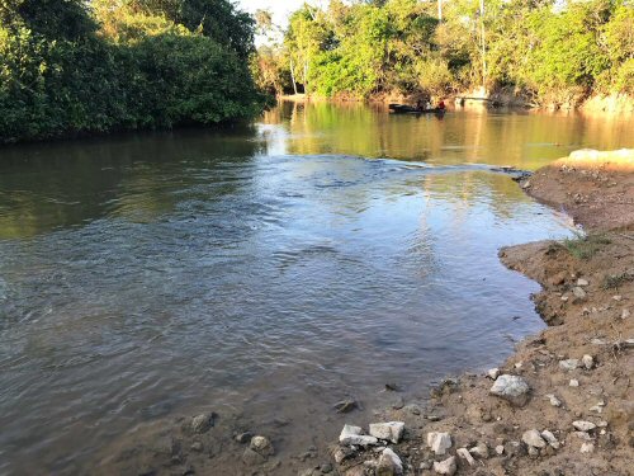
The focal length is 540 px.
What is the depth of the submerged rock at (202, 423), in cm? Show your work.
Edge pixels: (191, 428), (216, 415)
Actual span ≈ 25.4 cm
Span in the image = sqrt((216 - 191)^2 + (428 - 415)^2) = 28 px
Depth = focal length * actual span / span in the image = 540 * 25.4 / 28 = 489.9 cm
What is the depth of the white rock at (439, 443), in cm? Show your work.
Edge pixels: (426, 443), (452, 443)
Actual span ≈ 20.1 cm
Span in the image = 452 - 426 = 26 px
Depth = focal length * actual span / span in the image = 540 * 20.1 / 26 = 417.5 cm
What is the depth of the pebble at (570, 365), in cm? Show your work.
Edge pixels: (559, 364), (579, 364)
Actual span ≈ 19.8 cm
Span in the image = 579 - 559 = 20 px
Depth = focal length * actual span / span in the image = 540 * 19.8 / 20 = 534.6 cm
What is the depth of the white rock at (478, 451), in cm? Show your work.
Edge pixels: (468, 450), (488, 450)
Actual span ≈ 14.9 cm
Span in the image = 488 - 468 = 20 px
Depth = focal length * actual span / span in the image = 540 * 14.9 / 20 = 402.3 cm
